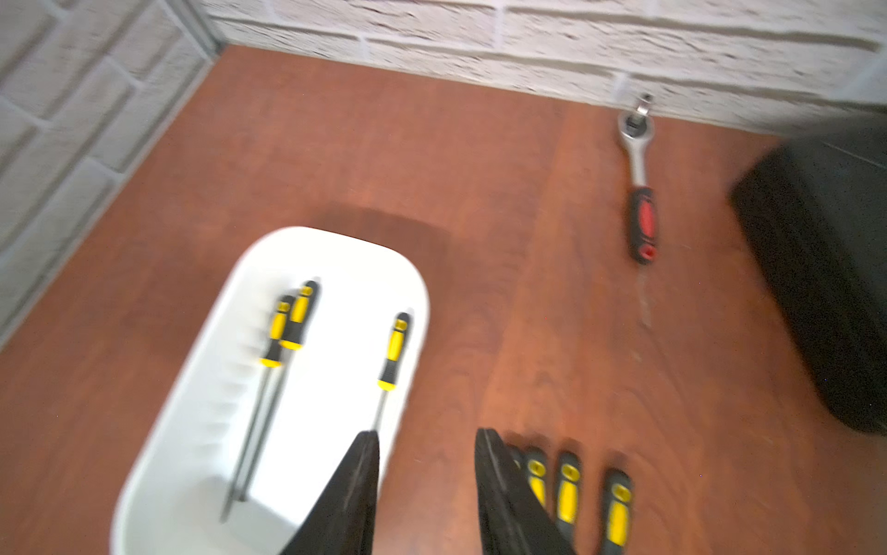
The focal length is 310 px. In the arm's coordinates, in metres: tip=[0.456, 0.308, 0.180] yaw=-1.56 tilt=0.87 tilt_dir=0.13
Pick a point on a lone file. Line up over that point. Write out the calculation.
Lone file: at (389, 367)
Spot straight below the gripper: (464, 429)
Offset right in the picture ≈ -0.060 m
Offset up in the picture ≈ 0.044 m
Picture right, in the arm's axes = (cos(yaw), sin(yaw)) = (cos(-1.56), sin(-1.56)) = (0.011, -1.000)
Picture up, in the arm's axes = (-sin(yaw), cos(yaw)) = (1.000, 0.011)
Move = offset right · picture right + offset up · picture up = -0.060 · (0.011, -1.000) + 0.044 · (1.000, 0.011) = (0.043, 0.060) m
Goal = tip + move = (0.456, 0.308) + (0.043, 0.060) = (0.499, 0.368) m
Length of the move = √(0.043² + 0.060²) = 0.074 m
Lined up before the move (within 0.02 m)? 0.074 ≥ 0.02, so no
